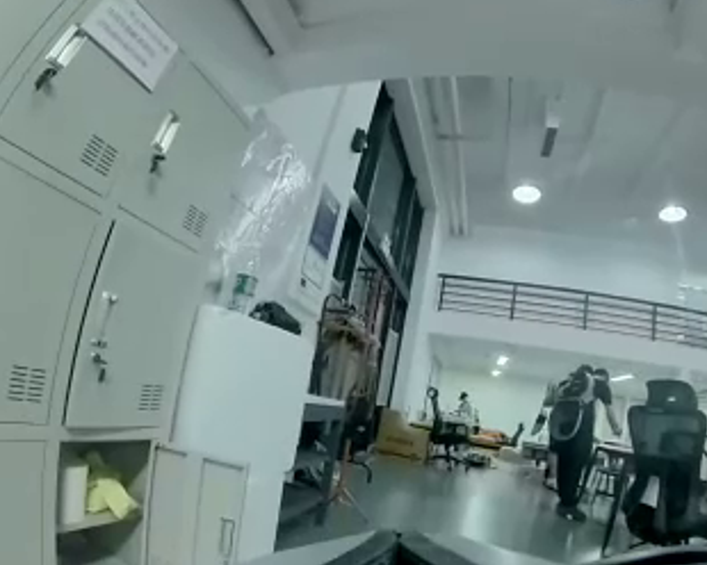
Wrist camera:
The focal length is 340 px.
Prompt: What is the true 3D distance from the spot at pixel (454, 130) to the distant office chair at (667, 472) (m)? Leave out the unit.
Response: 4.73

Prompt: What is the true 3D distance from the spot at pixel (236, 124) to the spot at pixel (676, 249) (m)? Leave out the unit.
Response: 7.26

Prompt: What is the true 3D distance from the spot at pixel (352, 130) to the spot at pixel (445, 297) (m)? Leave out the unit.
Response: 3.60

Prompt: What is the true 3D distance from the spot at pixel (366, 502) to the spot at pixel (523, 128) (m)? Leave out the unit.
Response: 5.03

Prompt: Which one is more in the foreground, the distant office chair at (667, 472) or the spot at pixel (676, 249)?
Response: distant office chair at (667, 472)

